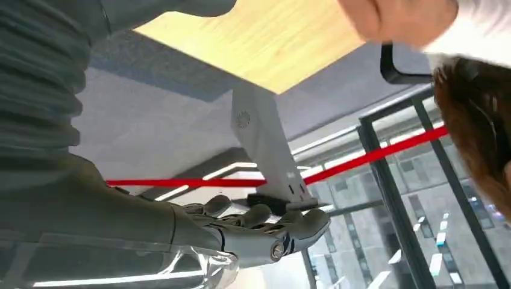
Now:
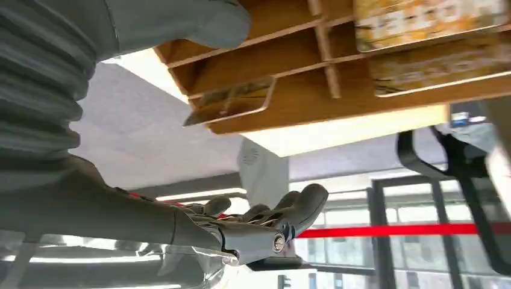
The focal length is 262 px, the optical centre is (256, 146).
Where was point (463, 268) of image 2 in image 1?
[459, 175]
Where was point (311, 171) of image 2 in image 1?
[301, 126]
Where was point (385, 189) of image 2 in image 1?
[374, 124]
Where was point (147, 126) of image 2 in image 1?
[131, 124]
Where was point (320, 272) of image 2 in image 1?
[332, 217]
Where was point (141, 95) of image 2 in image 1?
[116, 92]
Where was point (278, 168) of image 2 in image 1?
[272, 123]
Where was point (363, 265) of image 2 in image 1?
[369, 201]
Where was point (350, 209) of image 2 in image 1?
[346, 153]
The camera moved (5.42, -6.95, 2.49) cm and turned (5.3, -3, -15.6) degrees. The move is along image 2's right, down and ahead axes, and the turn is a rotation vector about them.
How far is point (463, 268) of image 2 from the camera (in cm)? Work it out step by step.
In image 1: (459, 175)
Lens distortion: small
With the camera's turn undone = (459, 175) rotated by (-5.3, 3, 15.6) degrees = (467, 261)
Parallax in y = 261 - 268 = -7 px, too small to triangulate
Estimated depth ≈ 249.0 cm
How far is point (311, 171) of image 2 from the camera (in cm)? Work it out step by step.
In image 1: (301, 126)
Lens distortion: small
With the camera's turn undone = (301, 126) rotated by (-5.3, 3, 15.6) degrees = (316, 165)
Parallax in y = 165 - 171 = -6 px, too small to triangulate
Estimated depth ≈ 316.4 cm
